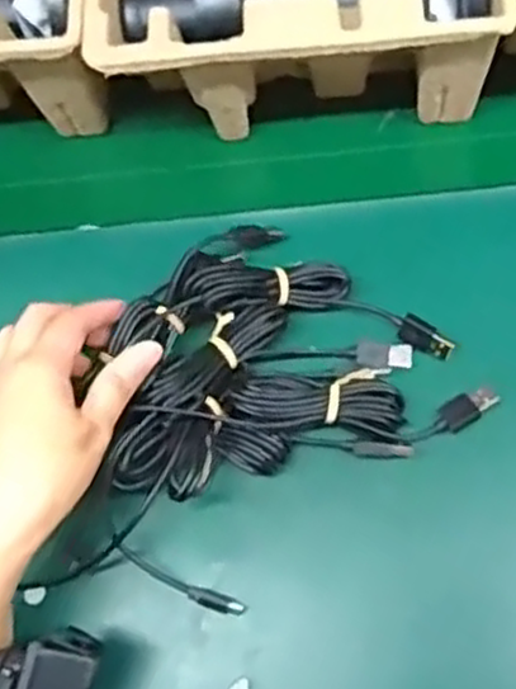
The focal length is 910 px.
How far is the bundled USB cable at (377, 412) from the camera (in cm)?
47.5
